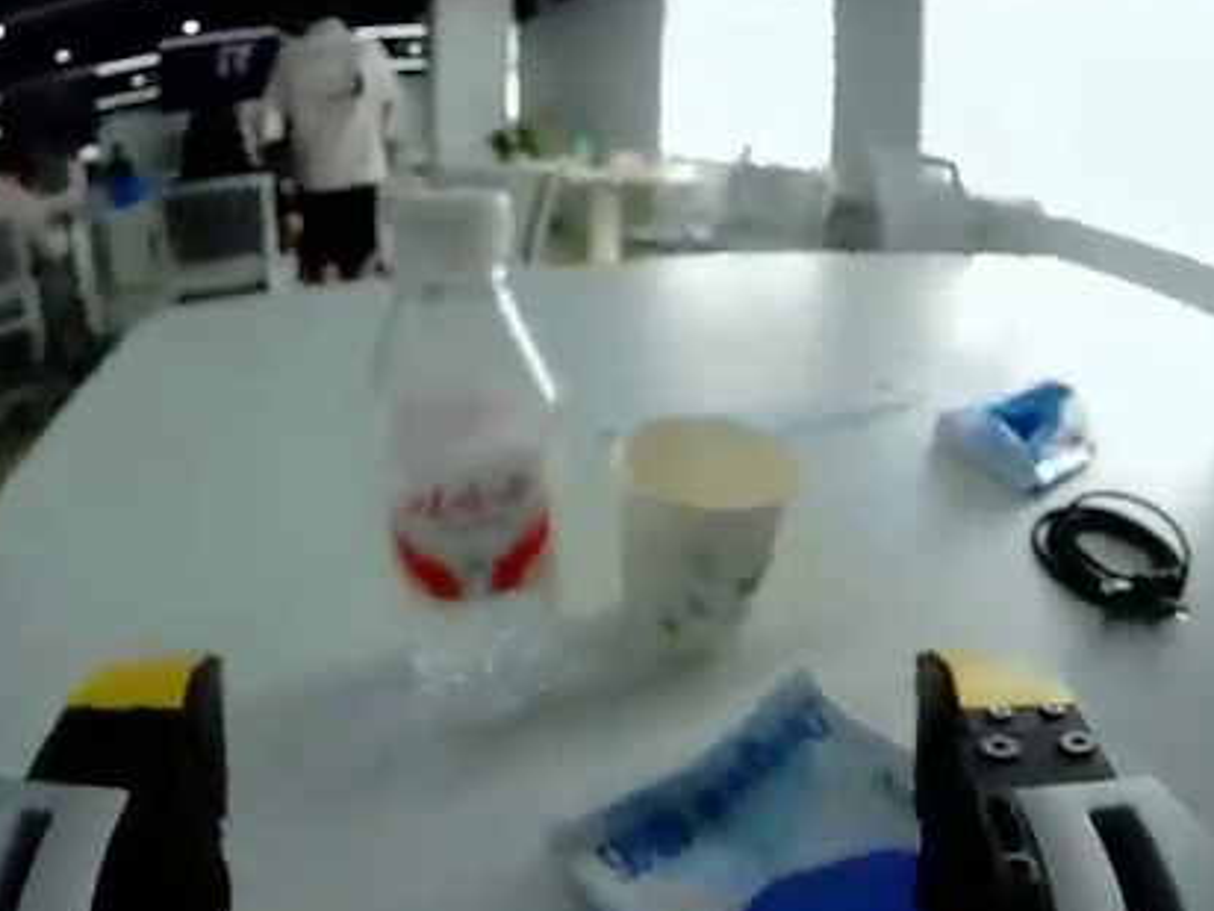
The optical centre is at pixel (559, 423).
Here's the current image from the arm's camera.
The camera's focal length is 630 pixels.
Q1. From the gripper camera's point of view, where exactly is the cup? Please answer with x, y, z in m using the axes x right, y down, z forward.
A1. (0.059, 0.035, 0.243)

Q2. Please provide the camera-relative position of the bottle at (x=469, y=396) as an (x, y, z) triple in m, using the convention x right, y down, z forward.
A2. (-0.024, 0.000, 0.161)

